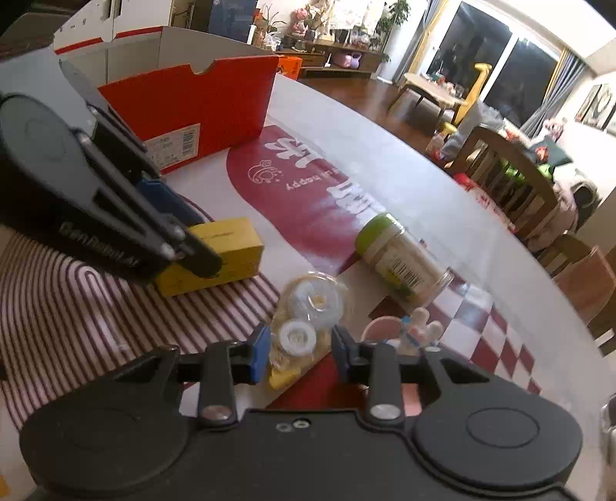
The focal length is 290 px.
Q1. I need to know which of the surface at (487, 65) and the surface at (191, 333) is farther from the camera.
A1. The surface at (487, 65) is the farther one.

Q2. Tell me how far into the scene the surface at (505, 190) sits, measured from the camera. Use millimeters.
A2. I'd say 1271 millimetres.

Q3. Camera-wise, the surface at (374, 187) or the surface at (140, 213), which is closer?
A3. That would be the surface at (140, 213).

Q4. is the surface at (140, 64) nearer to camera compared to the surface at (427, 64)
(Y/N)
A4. Y

